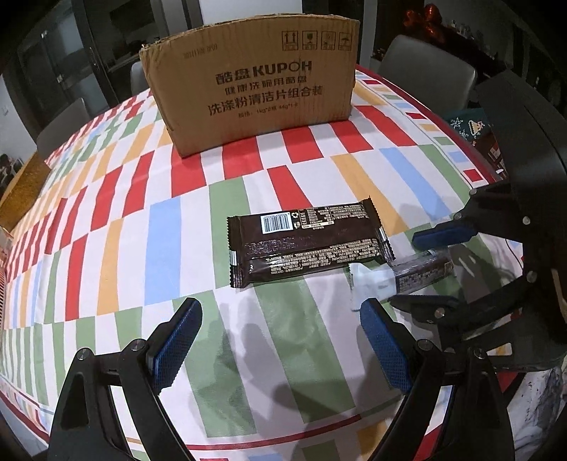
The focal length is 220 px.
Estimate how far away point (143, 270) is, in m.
0.17
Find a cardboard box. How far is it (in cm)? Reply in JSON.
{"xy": [225, 82], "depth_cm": 17.4}
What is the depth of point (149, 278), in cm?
16.9
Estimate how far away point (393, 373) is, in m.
0.07
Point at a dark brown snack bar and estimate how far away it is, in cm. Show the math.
Location: (278, 245)
Edge pixels: (304, 208), (312, 272)
Apparent size = √((312 - 304)² + (272 - 208)²) = 64 px
Actual size ≈ 5.0 cm
Distance from the camera = focal length × actual size / apparent size = 220 × 5.0 / 64 = 17.2 cm
